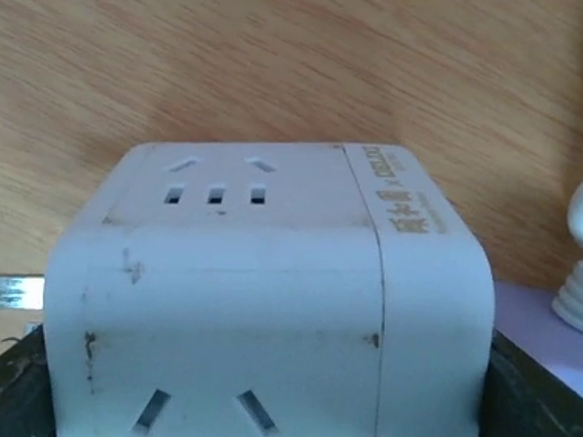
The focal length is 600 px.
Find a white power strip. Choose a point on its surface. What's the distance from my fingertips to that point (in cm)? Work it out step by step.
Where the fingertips would meet: at (268, 359), depth ≈ 9.5 cm
White power strip: at (266, 313), depth ≈ 7.4 cm
Forward = object depth − fingertip depth = 7.4 − 9.5 = -2.1 cm
Right of the fingertips ≈ 0.0 cm
Down from the fingertips ≈ -1.3 cm
Distance = √(forward² + right² + down²) = √((-2.1)² + 0.0² + (-1.3)²) = 2.5 cm
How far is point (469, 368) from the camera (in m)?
0.08
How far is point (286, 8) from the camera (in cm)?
12.0
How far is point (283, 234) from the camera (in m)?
0.08
